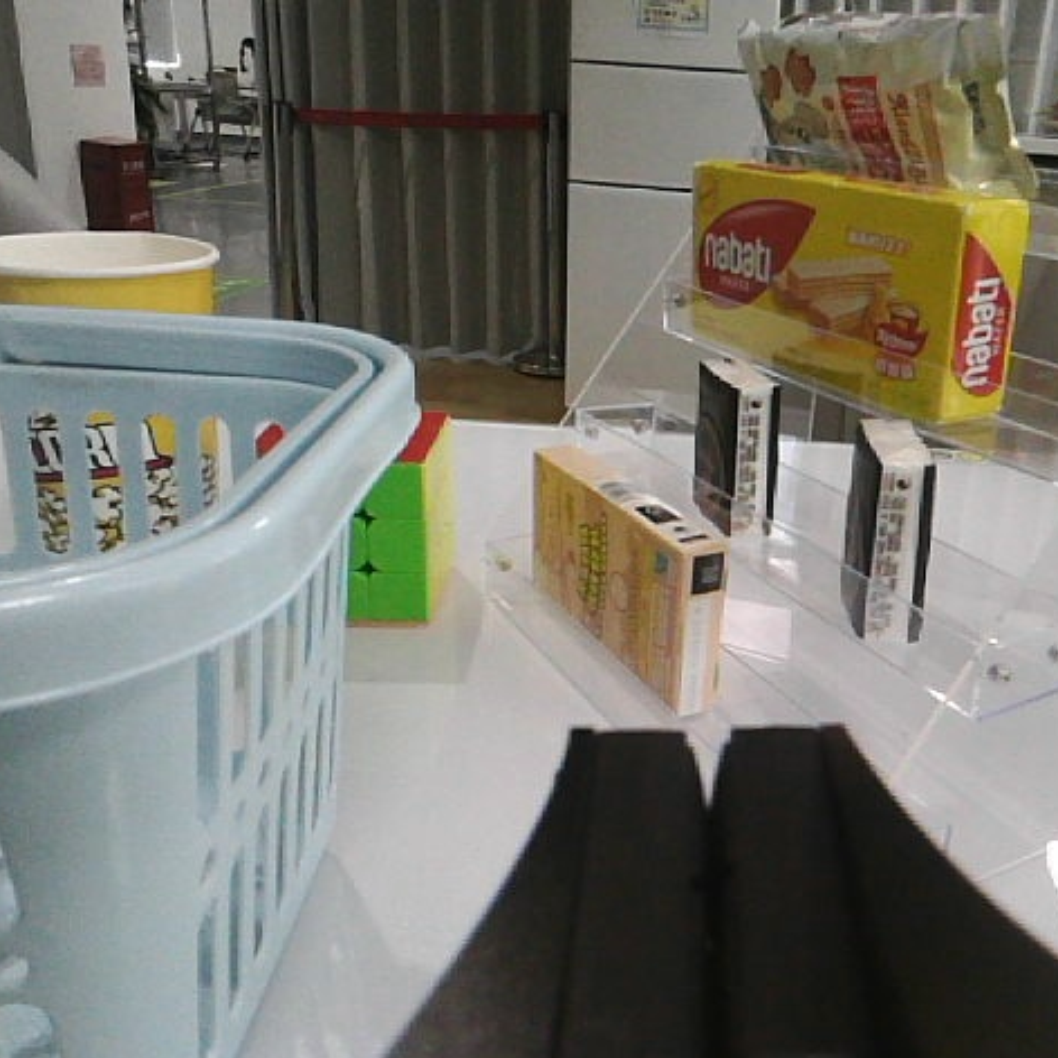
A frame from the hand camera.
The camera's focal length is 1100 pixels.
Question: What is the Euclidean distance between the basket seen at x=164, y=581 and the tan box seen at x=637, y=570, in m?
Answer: 0.315 m

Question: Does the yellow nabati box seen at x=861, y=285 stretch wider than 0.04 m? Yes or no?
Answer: yes

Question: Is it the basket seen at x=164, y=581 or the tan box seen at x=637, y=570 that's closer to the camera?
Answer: the basket

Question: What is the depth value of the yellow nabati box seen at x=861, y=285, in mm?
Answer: 483 mm

